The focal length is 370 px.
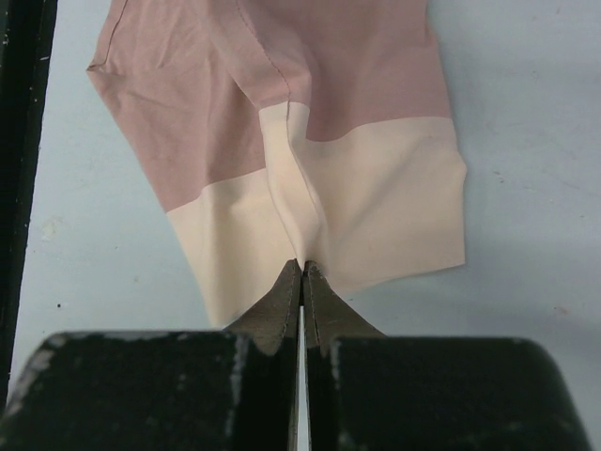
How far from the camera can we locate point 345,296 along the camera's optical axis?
0.202 meters

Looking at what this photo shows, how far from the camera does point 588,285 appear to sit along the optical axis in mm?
182

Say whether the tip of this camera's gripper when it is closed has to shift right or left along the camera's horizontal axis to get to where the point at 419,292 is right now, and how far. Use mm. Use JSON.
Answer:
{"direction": "right", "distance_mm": 63}

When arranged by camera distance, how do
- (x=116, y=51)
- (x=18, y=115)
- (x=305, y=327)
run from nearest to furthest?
(x=305, y=327) → (x=116, y=51) → (x=18, y=115)

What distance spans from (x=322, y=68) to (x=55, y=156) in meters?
0.185

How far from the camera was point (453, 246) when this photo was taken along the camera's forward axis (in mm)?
191

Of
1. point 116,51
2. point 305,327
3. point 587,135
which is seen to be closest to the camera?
point 305,327

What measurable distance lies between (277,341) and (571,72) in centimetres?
20.7

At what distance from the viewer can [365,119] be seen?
0.629 feet

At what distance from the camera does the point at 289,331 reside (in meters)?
0.081

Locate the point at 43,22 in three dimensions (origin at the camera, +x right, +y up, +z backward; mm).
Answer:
(-179, 141, -250)

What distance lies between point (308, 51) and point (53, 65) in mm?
179

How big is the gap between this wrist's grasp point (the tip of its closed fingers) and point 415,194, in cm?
7.8

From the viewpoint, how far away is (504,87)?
0.627 ft

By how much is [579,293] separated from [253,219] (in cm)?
17.5

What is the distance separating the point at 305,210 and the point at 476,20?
14.4cm

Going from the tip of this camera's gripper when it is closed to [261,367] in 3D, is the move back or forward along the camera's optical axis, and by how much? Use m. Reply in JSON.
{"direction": "back", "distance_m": 0.107}

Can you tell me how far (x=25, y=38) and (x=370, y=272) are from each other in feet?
0.921

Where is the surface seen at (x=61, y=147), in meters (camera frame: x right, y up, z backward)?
(-0.161, 0.053, -0.241)

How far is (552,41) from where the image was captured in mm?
187

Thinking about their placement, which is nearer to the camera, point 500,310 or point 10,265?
point 500,310

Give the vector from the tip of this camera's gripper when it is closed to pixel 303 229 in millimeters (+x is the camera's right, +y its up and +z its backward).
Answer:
(1, 16, -3)

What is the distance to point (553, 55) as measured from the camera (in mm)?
187

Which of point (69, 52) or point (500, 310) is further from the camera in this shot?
point (69, 52)

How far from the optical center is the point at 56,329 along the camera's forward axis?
0.239 metres

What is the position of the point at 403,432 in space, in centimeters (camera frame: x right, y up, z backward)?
(0.8, -1.6, -2.9)
